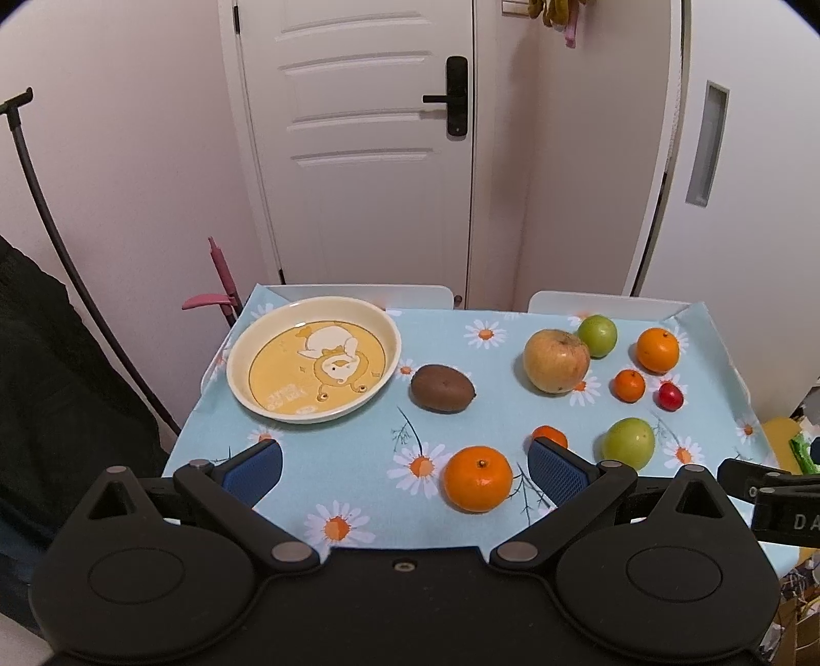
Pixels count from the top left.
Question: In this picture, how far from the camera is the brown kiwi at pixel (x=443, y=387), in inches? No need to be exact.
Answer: I'd estimate 15 in.

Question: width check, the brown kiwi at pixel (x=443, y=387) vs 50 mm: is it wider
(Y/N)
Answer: Y

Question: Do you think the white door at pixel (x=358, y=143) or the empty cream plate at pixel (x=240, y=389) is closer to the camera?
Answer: Should be the empty cream plate.

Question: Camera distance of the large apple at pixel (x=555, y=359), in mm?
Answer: Looks like 361 mm.

